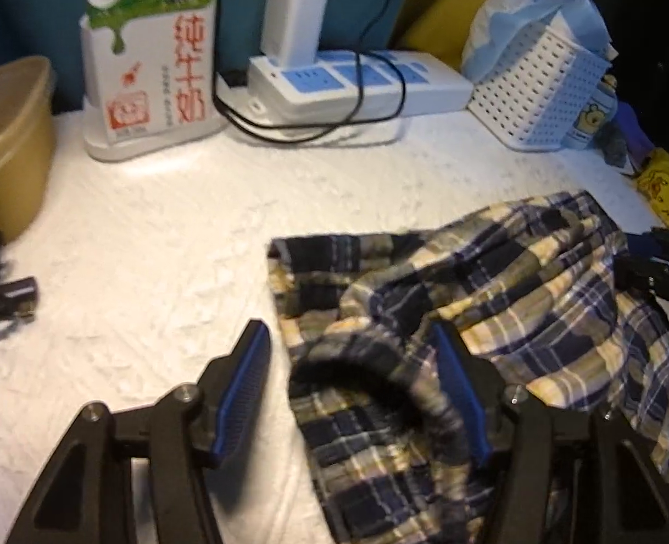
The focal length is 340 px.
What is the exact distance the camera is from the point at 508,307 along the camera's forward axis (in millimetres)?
130

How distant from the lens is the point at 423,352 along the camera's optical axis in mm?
117

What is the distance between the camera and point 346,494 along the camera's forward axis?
8.9 centimetres

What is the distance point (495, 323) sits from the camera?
12.8 centimetres

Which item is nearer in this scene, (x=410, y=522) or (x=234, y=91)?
(x=410, y=522)

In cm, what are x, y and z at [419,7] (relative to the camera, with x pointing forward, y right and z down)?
(21.9, 7.3, -22.7)

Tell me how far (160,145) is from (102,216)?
54mm

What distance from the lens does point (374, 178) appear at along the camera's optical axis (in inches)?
7.43

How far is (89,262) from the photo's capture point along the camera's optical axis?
123 millimetres

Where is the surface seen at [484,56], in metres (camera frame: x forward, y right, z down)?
(0.224, 0.128, -0.182)

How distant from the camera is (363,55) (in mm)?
229

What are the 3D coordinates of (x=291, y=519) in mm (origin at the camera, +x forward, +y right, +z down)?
(93, -16, 86)

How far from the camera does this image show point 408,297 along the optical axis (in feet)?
0.403

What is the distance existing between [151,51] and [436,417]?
191 millimetres

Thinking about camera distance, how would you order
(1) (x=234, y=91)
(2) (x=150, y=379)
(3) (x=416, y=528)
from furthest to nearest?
1. (1) (x=234, y=91)
2. (2) (x=150, y=379)
3. (3) (x=416, y=528)

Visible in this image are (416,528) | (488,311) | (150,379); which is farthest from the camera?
(488,311)

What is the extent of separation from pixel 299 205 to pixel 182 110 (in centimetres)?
8.5

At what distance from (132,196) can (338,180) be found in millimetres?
112

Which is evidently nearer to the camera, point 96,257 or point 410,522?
point 410,522

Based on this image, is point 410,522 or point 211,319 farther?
point 211,319

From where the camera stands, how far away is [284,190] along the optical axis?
170mm

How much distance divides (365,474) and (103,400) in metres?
0.096

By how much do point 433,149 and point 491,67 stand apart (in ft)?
0.337
